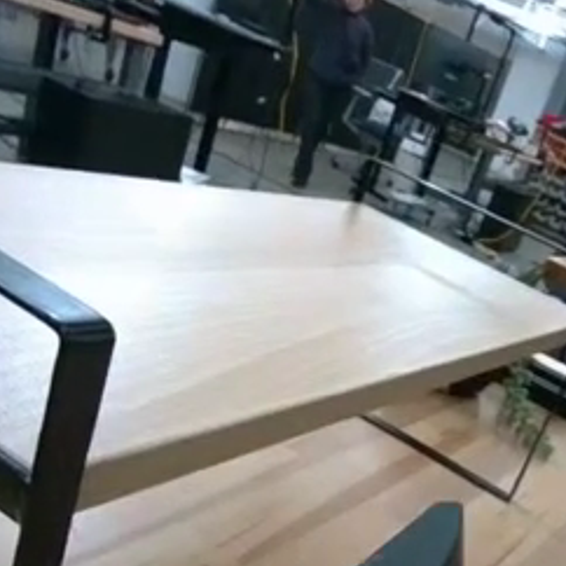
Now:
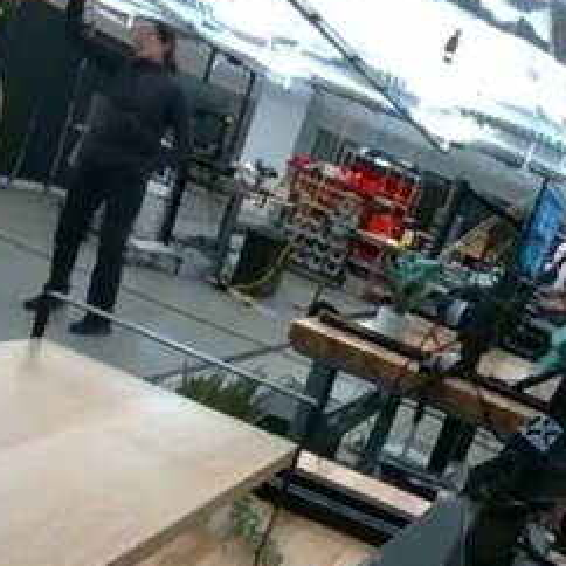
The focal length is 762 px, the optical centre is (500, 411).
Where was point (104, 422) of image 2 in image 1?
[421, 266]
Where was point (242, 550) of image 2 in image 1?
[513, 439]
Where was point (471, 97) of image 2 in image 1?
out of view
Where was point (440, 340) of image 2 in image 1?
out of view
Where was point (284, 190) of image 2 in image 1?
[532, 148]
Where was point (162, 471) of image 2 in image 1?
[478, 309]
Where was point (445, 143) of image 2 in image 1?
out of view
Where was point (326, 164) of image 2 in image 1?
out of view
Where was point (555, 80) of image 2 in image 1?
out of view
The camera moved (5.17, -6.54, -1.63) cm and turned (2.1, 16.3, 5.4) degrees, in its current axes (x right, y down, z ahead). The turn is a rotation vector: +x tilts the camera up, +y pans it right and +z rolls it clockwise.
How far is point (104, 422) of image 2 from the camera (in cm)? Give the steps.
In image 1: (421, 266)
Lens distortion: small
Corrected for the turn = (421, 266) rotated by (-2.1, -16.3, -5.4) degrees = (177, 304)
Disparity in y = 304 - 422 = -118 px
Pixels from centre = 304 - 411 = -107 px
Depth = (focal length × move down - pixels from centre × move ahead) / disparity = (762 × (-6.54) - (-107) × (-1.63)) / (-118) = (-4983.48 - 174.41) / (-118) = -5157.89 / (-118) = 43.7 cm
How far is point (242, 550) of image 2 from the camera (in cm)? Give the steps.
In image 1: (513, 439)
Lens distortion: small
Corrected for the turn = (513, 439) rotated by (-2.1, -16.3, -5.4) degrees = (295, 478)
Disparity in y = 478 - 550 = -72 px
Pixels from centre = 478 - 411 = 67 px
Depth = (focal length × move down - pixels from centre × move ahead) / disparity = (762 × (-6.54) - 67 × (-1.63)) / (-72) = (-4983.48 - (-109.21)) / (-72) = -4874.27 / (-72) = 67.7 cm
